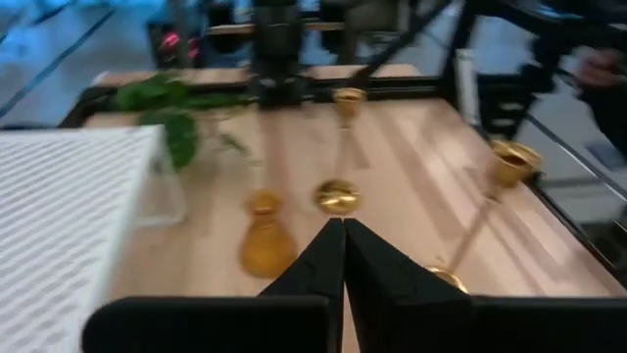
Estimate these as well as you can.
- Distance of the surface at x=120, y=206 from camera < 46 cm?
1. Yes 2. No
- 1. Yes
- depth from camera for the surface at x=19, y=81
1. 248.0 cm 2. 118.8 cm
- 1. 248.0 cm
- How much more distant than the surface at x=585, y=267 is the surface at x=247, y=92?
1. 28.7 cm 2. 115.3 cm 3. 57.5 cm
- 1. 28.7 cm
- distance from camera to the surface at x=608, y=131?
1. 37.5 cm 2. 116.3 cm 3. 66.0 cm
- 3. 66.0 cm
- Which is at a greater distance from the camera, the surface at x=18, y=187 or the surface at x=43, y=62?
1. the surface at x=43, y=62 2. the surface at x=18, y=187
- 1. the surface at x=43, y=62
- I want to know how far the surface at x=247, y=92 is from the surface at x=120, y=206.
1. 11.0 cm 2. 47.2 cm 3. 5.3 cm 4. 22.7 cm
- 2. 47.2 cm
